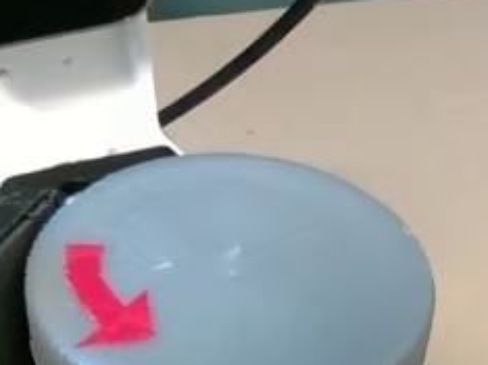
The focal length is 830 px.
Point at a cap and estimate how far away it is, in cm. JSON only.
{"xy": [228, 288], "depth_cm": 9.8}
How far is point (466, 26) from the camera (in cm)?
67.9
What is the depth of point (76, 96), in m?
0.181
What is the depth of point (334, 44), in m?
0.664
